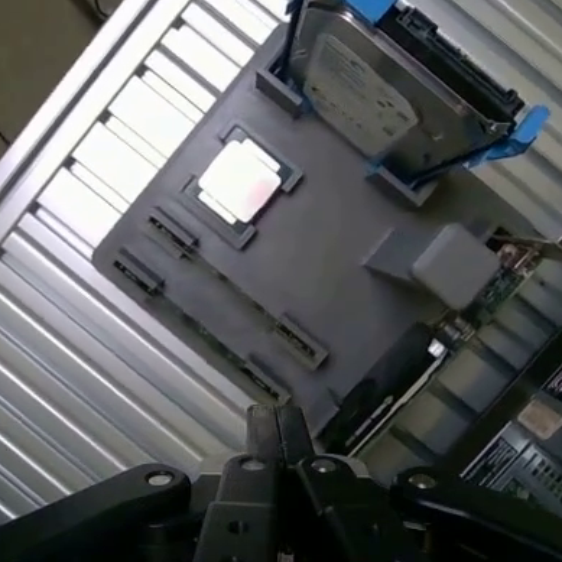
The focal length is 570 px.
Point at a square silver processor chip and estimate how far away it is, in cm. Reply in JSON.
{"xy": [240, 178], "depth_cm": 36.1}
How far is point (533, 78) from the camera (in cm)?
37.0
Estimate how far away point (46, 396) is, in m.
0.397
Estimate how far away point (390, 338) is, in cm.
37.3
